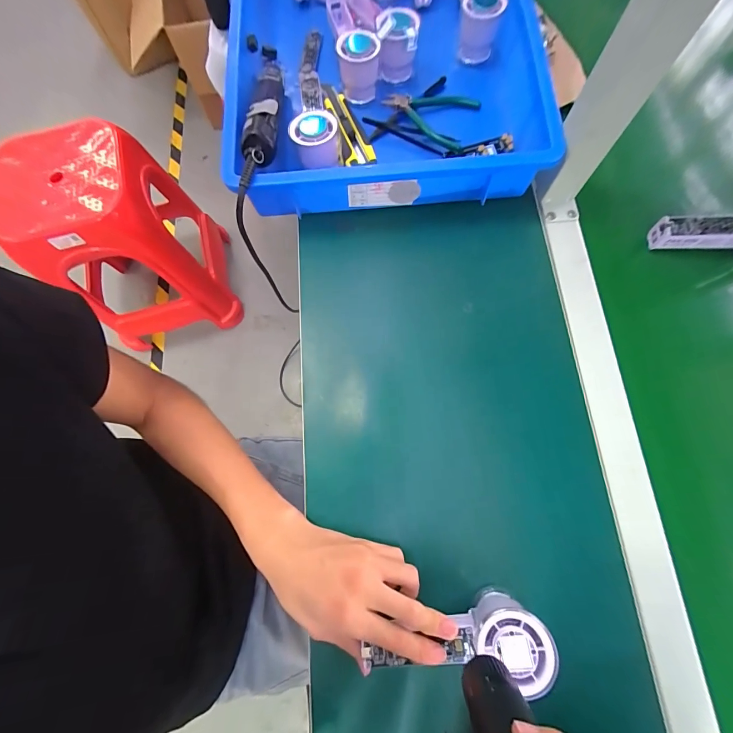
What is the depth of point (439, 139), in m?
0.438
